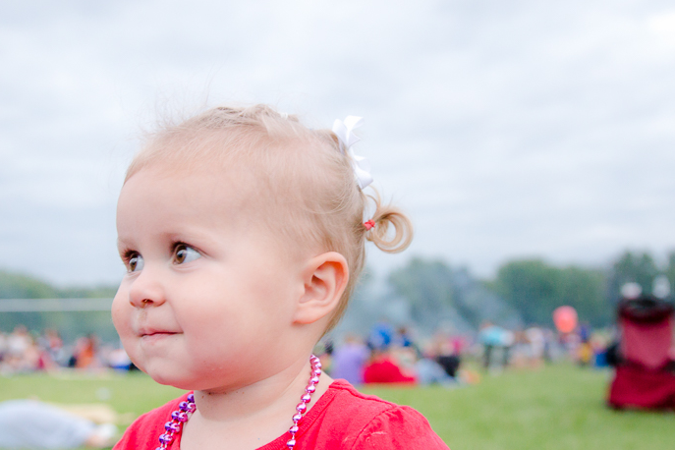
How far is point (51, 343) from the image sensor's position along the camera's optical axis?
2694 cm

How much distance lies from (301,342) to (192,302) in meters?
0.20

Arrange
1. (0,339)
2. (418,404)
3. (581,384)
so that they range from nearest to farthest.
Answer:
(418,404) → (581,384) → (0,339)

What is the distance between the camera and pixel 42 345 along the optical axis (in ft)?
92.7

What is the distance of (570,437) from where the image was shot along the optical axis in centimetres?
653

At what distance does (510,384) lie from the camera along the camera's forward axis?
45.8ft

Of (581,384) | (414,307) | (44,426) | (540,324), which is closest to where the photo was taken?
(44,426)

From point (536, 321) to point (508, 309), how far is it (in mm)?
5225

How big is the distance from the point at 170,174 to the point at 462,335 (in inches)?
1490

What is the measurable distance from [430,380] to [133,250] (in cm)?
1476

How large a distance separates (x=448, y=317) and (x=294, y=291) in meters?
48.4

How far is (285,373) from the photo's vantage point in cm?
109

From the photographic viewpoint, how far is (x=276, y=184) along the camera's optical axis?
1.05 meters

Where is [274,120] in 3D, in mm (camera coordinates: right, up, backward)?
(-100, 162, -1126)

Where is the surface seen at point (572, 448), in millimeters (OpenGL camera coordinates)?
(1967, -1884, -5929)

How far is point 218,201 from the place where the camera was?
3.29 feet

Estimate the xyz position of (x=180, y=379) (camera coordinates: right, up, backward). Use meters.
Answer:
(-0.23, -0.22, -0.98)

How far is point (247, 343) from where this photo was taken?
38.7 inches

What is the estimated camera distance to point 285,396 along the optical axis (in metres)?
1.08

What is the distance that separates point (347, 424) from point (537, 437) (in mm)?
6077

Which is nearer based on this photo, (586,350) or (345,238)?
(345,238)

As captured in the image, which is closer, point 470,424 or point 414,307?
point 470,424

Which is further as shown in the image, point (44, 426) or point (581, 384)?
point (581, 384)
